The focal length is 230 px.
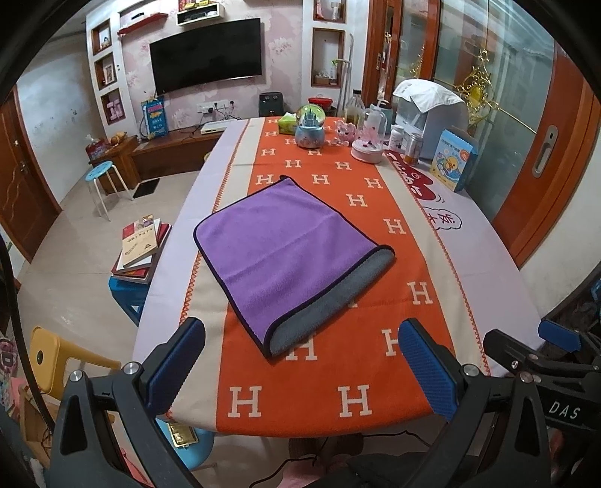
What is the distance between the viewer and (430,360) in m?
0.078

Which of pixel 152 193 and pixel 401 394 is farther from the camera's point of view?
pixel 152 193

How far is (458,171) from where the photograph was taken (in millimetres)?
568

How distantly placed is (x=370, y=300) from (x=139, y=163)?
2553mm

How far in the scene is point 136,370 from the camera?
6.2cm

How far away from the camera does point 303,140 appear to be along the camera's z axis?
705 mm

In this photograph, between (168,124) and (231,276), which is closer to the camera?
(231,276)

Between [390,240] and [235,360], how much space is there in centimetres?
37.6

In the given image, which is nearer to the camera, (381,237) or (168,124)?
(381,237)

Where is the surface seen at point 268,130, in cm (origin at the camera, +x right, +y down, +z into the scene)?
(-12.4, -50.7, 84.5)

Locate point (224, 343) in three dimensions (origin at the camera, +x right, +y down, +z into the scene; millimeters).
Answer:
(-113, 135, 319)

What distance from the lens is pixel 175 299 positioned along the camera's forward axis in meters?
0.362

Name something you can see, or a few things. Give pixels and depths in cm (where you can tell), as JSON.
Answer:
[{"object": "orange H-patterned table runner", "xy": [375, 337], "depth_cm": 32.9}, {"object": "glass snow globe", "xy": [309, 125]}]

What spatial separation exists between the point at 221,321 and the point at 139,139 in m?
2.655

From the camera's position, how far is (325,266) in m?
0.407

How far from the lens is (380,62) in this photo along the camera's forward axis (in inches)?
46.84

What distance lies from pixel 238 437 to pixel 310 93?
257.9cm

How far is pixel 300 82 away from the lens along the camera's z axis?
1770 mm
